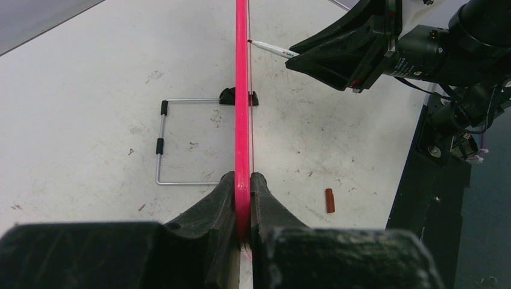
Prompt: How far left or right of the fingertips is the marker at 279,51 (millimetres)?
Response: right by 34

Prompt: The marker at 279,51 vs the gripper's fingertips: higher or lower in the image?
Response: higher

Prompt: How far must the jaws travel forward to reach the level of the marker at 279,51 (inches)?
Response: 8.4

